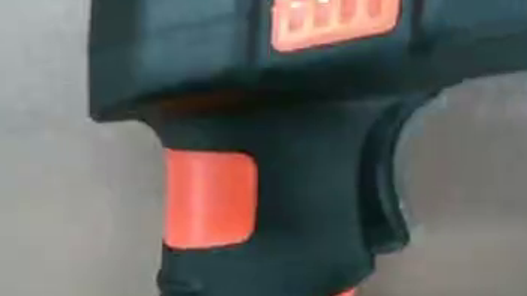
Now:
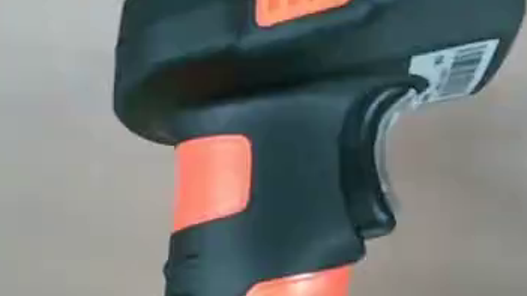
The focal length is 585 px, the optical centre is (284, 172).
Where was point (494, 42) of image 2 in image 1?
moved
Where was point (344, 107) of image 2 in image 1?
moved
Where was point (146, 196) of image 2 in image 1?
hidden
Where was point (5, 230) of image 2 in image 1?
out of view
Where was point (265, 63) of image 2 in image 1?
moved
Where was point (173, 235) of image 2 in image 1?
moved
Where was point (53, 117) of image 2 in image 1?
[39, 108]
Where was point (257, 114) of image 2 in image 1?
moved
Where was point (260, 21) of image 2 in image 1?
moved
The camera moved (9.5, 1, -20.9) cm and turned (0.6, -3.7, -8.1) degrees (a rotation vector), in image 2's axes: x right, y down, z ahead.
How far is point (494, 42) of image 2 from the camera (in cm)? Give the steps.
In image 1: it moved, so can't triangulate
Depth ~ 10.6 cm
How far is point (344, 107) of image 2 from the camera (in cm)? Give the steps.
In image 1: it moved, so can't triangulate
Depth ~ 12.0 cm
